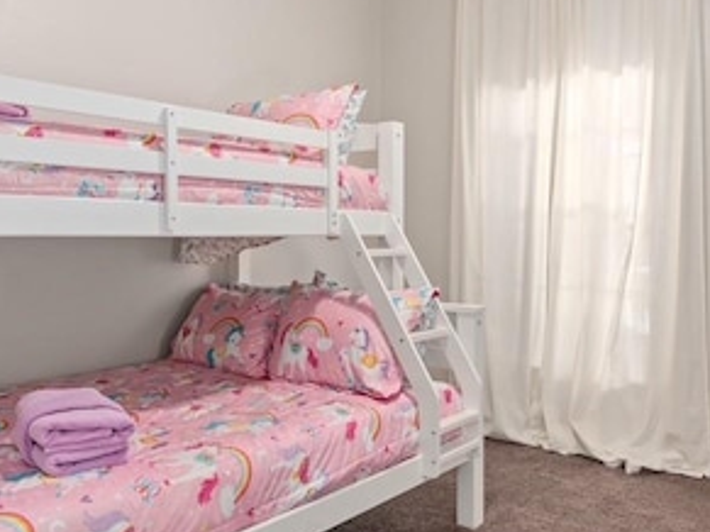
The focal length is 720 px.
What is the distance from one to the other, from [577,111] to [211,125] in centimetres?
207

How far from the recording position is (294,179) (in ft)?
7.53

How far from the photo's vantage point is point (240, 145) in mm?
2274

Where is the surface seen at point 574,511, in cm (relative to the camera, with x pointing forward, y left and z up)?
(284, -87, -97)

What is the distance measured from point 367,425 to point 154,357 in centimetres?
133

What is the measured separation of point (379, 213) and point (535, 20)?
1.58m

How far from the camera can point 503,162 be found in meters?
3.70

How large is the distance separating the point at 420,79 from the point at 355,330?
2.10 meters

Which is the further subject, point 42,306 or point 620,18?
point 620,18

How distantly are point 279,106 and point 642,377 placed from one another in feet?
6.72

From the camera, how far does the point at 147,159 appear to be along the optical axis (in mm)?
1899

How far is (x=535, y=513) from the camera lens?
2.82 m

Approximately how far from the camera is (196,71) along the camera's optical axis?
3.24m

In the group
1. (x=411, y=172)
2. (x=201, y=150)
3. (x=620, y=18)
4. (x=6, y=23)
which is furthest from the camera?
(x=411, y=172)

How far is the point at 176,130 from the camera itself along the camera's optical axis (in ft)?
6.43

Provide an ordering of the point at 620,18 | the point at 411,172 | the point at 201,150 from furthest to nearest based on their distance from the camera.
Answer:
the point at 411,172 → the point at 620,18 → the point at 201,150

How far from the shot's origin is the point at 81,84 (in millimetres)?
2818

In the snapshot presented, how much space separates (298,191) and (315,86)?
5.44 feet

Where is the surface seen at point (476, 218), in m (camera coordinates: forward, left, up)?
(3.80, -0.65, 0.26)

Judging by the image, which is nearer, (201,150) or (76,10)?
(201,150)

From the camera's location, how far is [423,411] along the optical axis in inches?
96.3

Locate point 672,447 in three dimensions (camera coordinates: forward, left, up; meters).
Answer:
(3.24, -1.44, -0.82)

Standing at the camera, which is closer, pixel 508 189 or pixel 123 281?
pixel 123 281
